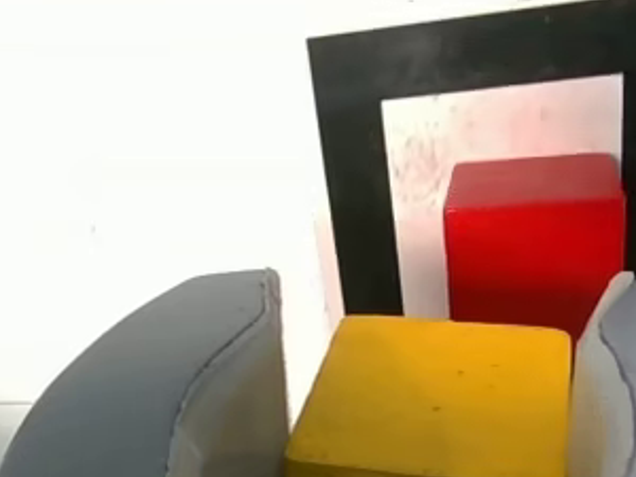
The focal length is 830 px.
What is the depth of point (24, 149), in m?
0.25
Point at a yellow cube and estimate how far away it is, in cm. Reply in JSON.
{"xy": [425, 452], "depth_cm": 11.8}
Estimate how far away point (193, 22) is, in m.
0.23
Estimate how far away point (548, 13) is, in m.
0.20
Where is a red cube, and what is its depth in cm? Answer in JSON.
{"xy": [533, 227], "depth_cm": 19.0}
